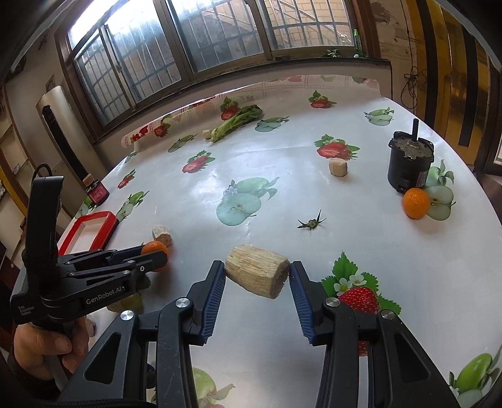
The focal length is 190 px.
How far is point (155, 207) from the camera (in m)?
0.310
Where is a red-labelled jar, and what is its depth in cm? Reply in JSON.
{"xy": [96, 191], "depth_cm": 39.8}
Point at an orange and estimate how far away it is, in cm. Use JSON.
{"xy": [154, 249], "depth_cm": 19.7}
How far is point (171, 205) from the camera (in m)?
0.298
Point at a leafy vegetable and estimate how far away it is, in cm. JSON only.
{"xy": [237, 122], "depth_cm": 44.2}
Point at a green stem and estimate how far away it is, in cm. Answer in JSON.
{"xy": [311, 222], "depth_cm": 20.4}
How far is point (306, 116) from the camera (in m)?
0.408
